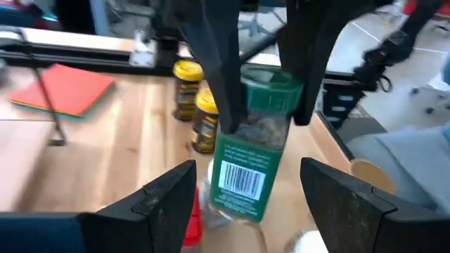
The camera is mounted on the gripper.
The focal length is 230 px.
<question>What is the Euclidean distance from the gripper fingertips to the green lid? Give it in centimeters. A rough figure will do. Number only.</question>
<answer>4</answer>
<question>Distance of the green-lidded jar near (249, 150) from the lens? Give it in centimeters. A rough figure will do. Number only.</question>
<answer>14</answer>
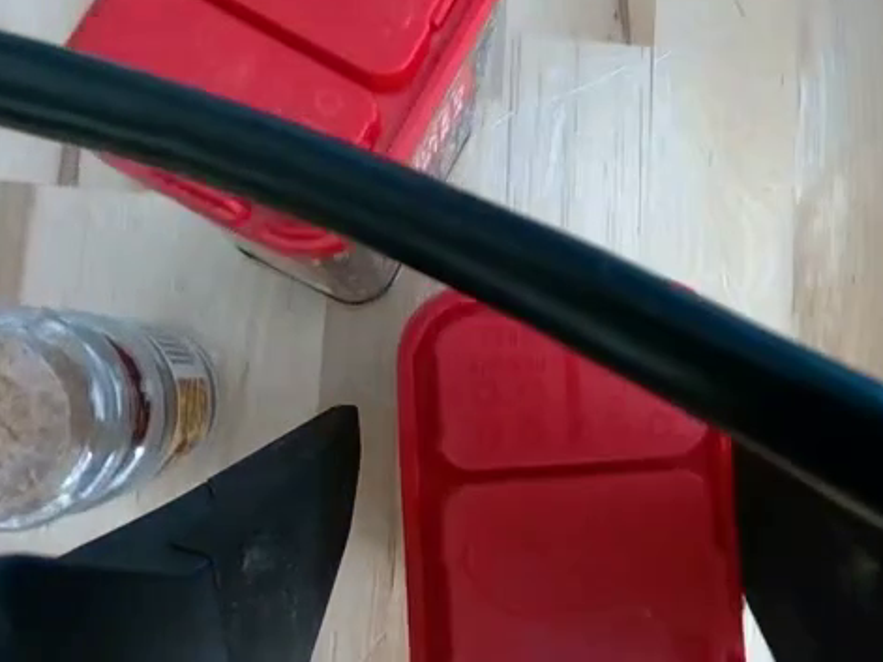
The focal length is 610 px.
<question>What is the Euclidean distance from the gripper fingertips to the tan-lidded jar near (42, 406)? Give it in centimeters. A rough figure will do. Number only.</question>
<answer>8</answer>
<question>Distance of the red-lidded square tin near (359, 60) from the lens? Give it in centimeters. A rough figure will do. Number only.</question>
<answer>8</answer>
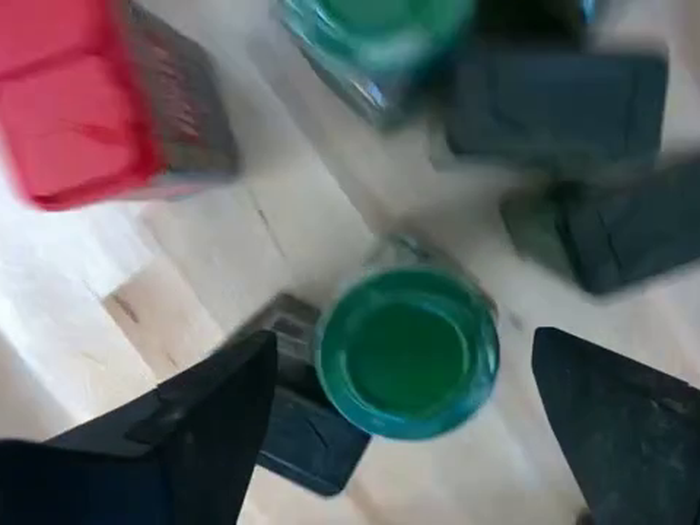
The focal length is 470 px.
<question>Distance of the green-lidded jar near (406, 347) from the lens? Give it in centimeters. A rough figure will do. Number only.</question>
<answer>11</answer>
